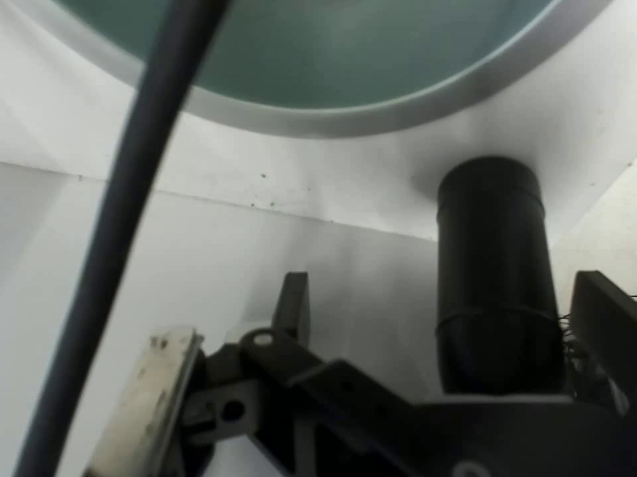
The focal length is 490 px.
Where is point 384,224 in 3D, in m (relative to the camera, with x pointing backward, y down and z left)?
(-0.180, -0.005, -0.025)

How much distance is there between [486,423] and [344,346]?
75mm

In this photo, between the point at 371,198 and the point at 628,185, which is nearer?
the point at 371,198

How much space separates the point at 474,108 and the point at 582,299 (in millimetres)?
71

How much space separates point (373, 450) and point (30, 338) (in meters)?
0.122

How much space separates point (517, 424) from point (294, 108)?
0.099 meters

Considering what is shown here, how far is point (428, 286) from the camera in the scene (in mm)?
173

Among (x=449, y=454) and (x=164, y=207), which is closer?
(x=449, y=454)

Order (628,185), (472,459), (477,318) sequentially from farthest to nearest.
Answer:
(628,185) > (477,318) > (472,459)

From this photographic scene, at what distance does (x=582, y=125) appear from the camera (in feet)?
0.428

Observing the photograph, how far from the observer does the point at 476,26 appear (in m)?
0.117

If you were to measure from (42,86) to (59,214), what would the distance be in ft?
0.148

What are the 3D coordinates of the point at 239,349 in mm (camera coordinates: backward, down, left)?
(-114, 26, 18)

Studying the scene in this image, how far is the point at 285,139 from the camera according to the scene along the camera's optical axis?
153mm

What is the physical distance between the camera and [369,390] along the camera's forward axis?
0.089 meters

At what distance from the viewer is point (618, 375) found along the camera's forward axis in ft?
0.418

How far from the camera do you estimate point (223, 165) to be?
0.168 m

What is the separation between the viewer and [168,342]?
0.112 m

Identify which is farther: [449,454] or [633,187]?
[633,187]

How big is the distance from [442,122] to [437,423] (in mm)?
89

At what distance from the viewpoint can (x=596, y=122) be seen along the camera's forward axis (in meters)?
0.129

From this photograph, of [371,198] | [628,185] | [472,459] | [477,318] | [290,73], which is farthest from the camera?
[628,185]

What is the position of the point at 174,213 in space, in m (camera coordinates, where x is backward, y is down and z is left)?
(-0.184, -0.009, 0.053)
